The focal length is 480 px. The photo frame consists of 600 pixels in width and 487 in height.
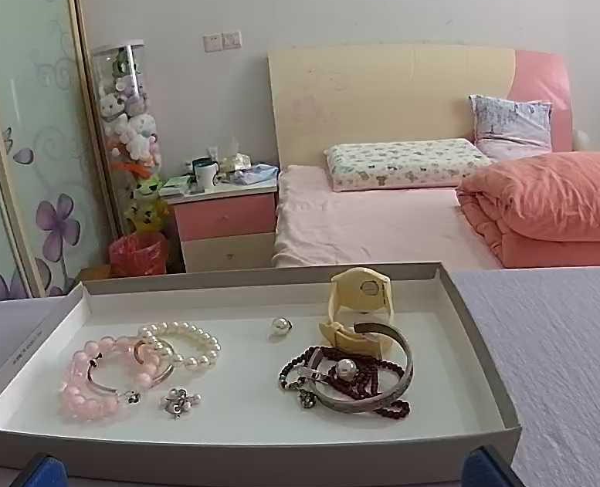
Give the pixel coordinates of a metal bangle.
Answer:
(347, 386)

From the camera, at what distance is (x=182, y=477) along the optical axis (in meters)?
0.214

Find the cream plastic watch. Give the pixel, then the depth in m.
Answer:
(363,303), 0.369 m

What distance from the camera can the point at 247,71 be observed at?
6.936 feet

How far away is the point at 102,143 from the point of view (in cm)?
219.7

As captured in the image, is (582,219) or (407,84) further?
(407,84)

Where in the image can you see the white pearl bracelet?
(189,344)

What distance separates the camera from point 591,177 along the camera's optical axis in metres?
1.065

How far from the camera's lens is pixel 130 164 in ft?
6.741

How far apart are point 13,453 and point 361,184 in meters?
1.649

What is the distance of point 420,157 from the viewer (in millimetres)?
1857

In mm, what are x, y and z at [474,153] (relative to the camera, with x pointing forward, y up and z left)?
(1865, 390, -720)

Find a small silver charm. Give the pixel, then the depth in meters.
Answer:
[179,402], 0.282 meters

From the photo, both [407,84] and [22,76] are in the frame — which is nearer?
[22,76]

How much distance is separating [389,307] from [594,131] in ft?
8.203

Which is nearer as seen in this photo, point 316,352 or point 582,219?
point 316,352

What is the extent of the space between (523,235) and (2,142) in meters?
1.602

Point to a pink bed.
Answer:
(389, 224)

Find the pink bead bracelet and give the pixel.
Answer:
(105, 382)

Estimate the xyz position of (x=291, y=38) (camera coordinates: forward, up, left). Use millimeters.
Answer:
(2066, 956, 25)

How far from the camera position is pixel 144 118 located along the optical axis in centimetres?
200.4

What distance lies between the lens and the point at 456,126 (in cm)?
211.8

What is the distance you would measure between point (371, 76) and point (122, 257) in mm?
1351
